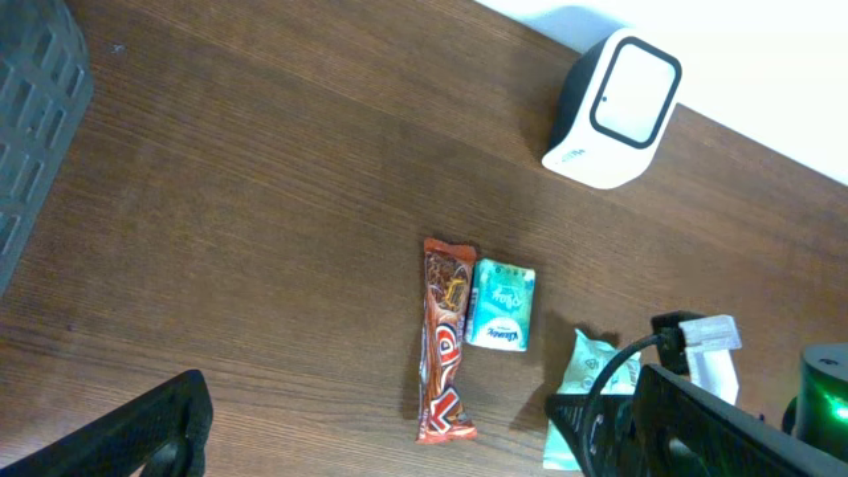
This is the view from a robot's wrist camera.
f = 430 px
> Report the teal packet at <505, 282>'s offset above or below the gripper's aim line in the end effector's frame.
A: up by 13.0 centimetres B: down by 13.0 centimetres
B: down by 13.0 centimetres
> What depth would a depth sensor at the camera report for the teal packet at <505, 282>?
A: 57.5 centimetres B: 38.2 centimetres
B: 38.2 centimetres
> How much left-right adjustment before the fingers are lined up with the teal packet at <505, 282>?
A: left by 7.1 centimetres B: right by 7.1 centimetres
B: right by 7.1 centimetres
